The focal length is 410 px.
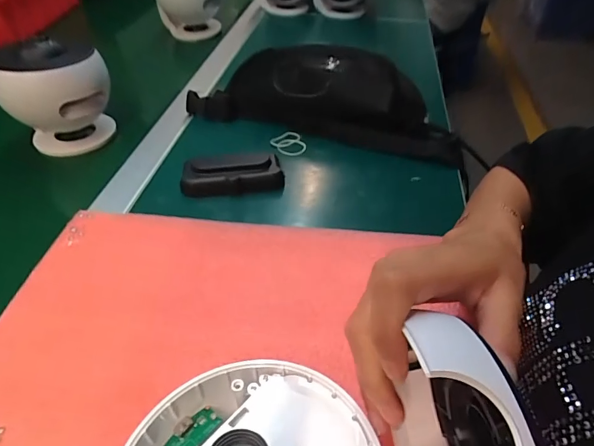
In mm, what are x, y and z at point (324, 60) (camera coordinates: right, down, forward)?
(38, -209, 535)

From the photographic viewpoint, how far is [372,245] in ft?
1.238

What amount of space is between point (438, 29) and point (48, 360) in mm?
1193

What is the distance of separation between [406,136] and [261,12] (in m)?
0.595

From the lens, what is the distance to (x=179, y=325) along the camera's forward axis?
32.6 centimetres

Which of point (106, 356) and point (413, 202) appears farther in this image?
point (413, 202)

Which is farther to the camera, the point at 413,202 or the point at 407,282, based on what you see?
the point at 413,202

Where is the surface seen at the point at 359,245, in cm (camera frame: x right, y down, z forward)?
(5.9, 2.1, 37.8)

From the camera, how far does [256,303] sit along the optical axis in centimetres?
33.9

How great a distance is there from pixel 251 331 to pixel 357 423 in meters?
0.140

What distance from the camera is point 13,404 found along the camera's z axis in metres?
0.283

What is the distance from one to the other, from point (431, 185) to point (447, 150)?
0.238 ft

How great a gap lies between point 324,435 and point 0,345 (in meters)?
0.258

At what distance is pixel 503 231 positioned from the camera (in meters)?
0.242

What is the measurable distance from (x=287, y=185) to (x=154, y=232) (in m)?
0.149

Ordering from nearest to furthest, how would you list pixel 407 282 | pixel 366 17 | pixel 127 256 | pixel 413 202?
1. pixel 407 282
2. pixel 127 256
3. pixel 413 202
4. pixel 366 17

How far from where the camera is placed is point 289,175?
47.2 cm

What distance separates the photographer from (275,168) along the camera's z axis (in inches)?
17.81

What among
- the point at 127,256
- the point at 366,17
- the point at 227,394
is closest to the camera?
the point at 227,394

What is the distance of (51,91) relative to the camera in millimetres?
459

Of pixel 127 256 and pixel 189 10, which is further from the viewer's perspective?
pixel 189 10

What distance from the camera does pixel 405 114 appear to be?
49.1 cm

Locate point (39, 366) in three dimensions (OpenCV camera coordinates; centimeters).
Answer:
(-18.1, 10.1, 30.3)
